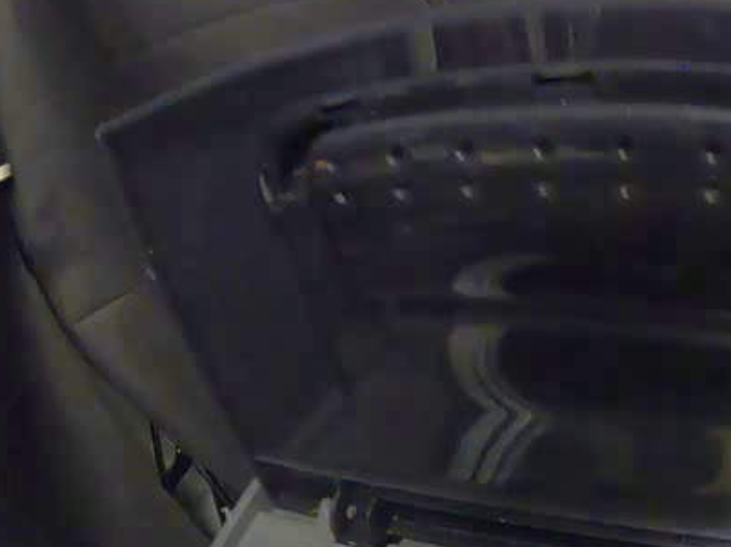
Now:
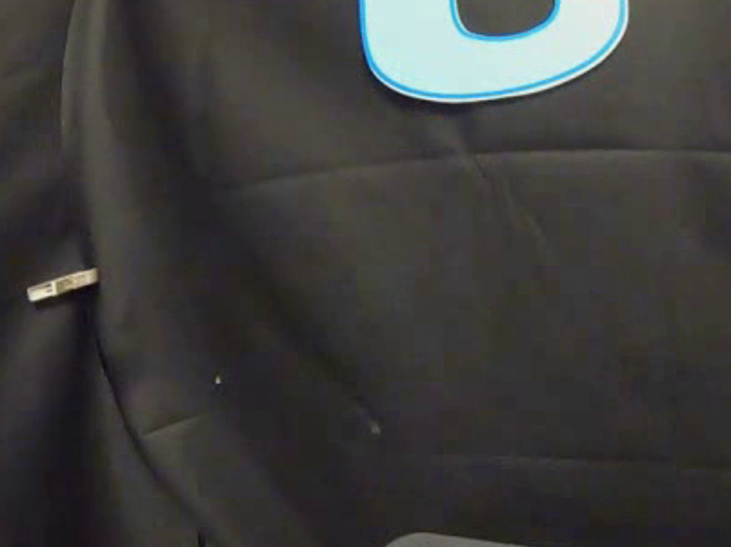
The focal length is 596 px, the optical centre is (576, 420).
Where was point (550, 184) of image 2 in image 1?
out of view
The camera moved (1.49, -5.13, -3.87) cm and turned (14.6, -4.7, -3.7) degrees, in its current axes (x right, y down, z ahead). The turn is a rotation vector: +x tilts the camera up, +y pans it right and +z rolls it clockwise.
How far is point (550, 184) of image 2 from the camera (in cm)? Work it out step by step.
In image 1: out of view, so can't triangulate
Depth ≈ 47.7 cm
